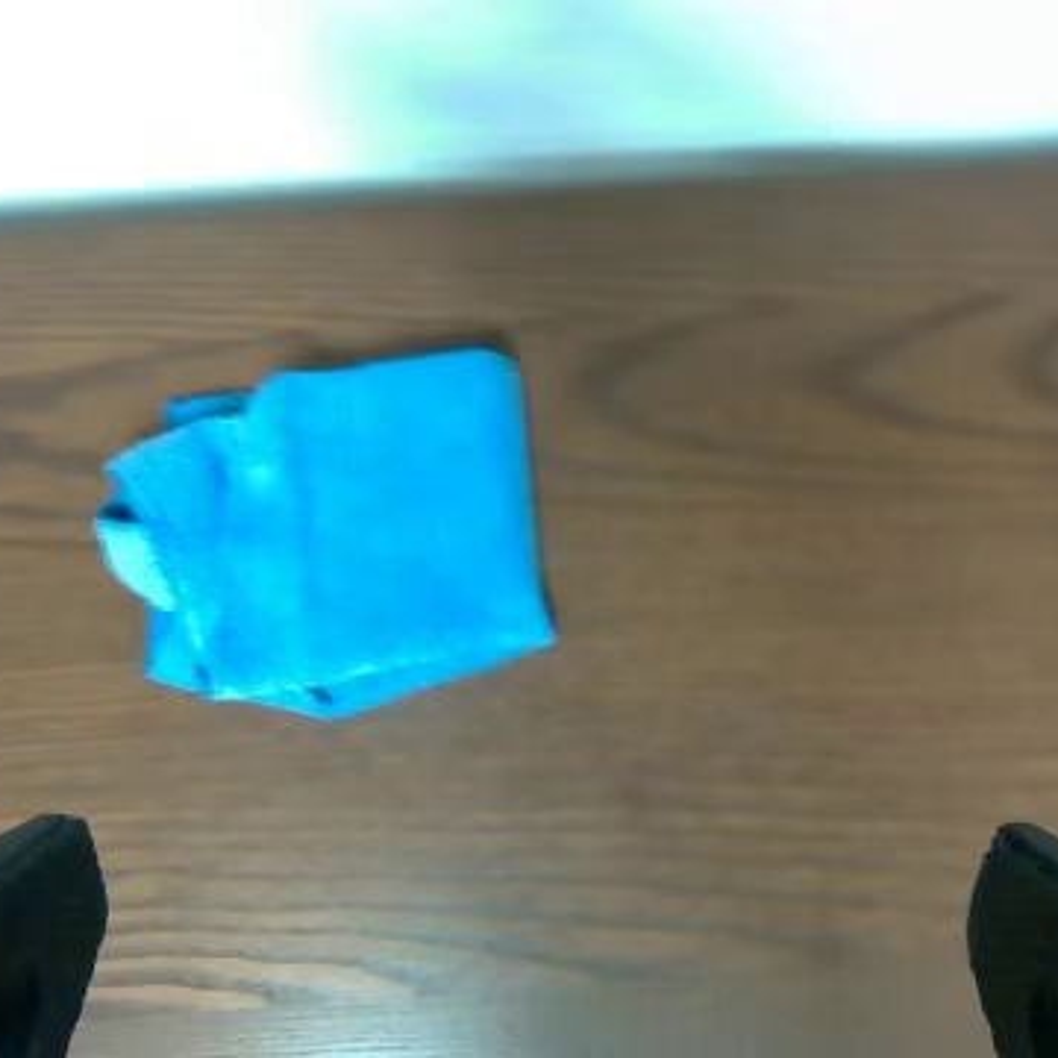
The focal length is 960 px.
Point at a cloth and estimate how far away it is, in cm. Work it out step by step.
Pixel: (315, 524)
Edges: (114, 570), (531, 516)
Size in pixels = √((531 − 114)² + (570 − 516)²) = 420 px
Physical size ≈ 17.6 cm
Distance = focal length × physical size ÷ size in pixels = 960 × 17.6 ÷ 420 = 40.2 cm
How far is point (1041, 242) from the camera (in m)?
0.452
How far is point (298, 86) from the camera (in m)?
0.408
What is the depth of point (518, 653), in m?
0.413
